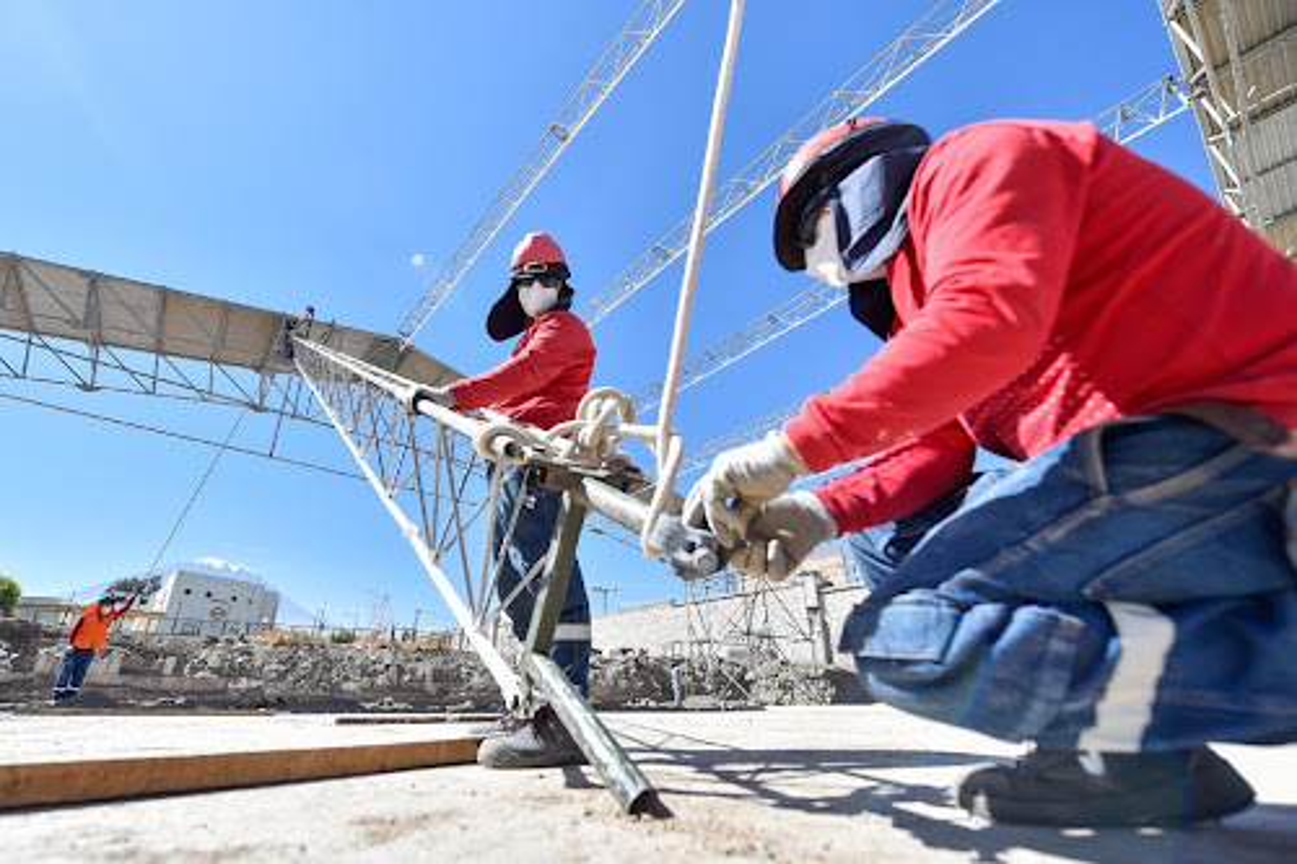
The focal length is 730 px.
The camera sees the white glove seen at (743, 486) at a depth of 89.5 centimeters.
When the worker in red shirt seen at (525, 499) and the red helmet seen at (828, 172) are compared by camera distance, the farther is the worker in red shirt.
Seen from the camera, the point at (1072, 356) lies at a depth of 88.4 centimeters.
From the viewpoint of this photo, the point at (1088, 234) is 85.5 centimeters away.
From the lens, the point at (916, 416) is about 78.4 centimeters away.
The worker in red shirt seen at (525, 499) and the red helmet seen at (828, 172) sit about 128.6 centimeters from each other.
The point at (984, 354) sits 76.1 centimeters from the camera.
